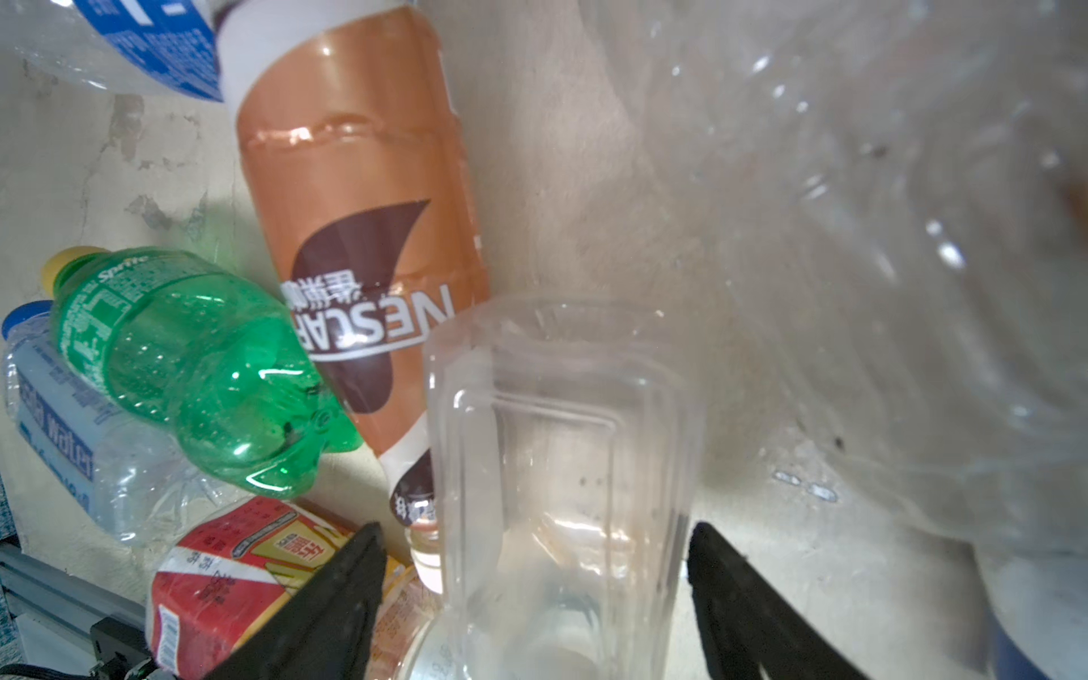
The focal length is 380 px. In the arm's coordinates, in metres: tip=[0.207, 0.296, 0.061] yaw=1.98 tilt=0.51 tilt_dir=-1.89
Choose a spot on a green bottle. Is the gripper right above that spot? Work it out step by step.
Green bottle: pixel (171, 334)
Going straight down, the gripper lands at: (584, 467)
Gap right in the image ≈ -0.129 m
Gap up in the image ≈ 0.046 m
Image right, in the arm's axes = (cos(yaw), sin(yaw)) = (cos(1.98), sin(1.98)) = (-0.398, 0.917)
Image up, in the arm's axes = (-sin(yaw), cos(yaw)) = (-0.917, -0.398)
Move = gap right × image right + gap up × image up = -0.129 × (-0.398, 0.917) + 0.046 × (-0.917, -0.398) = (0.009, -0.137) m
Target = tip + move = (0.207, 0.296) + (0.009, -0.137) = (0.216, 0.159) m
Length of the move = √(0.009² + (-0.137)²) = 0.137 m
Lined up (within 0.02 m)? 0.137 ≥ 0.02, so no
